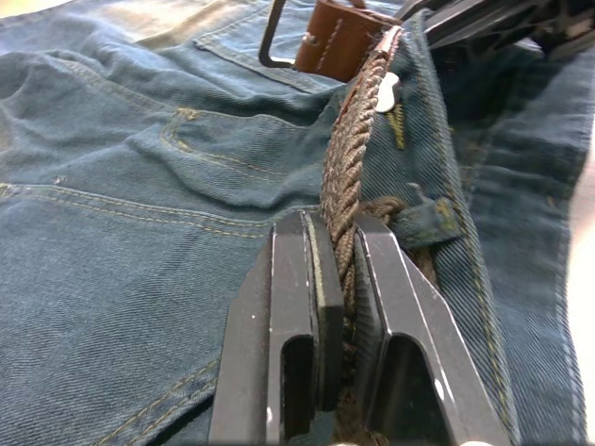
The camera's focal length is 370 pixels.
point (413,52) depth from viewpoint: 131 mm.
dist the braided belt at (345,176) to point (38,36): 413 mm.
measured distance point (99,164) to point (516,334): 224 mm.
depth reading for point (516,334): 126 mm.
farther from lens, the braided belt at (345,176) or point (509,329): Point (509,329).
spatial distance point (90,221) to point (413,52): 169 mm.
